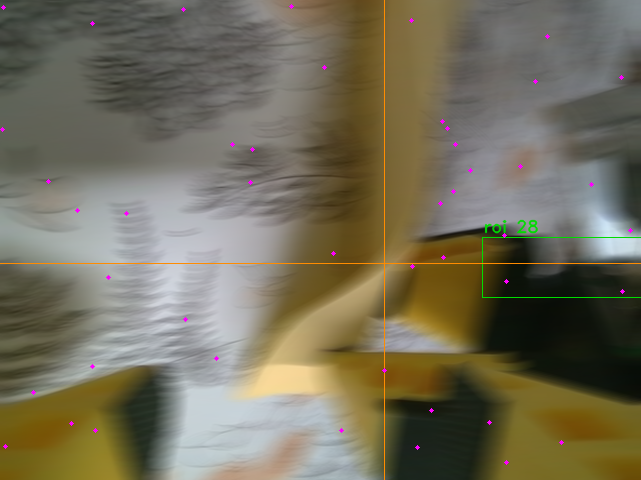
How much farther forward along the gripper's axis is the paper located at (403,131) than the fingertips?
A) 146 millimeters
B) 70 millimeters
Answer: B
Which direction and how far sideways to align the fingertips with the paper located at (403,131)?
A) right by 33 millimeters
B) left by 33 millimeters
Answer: A
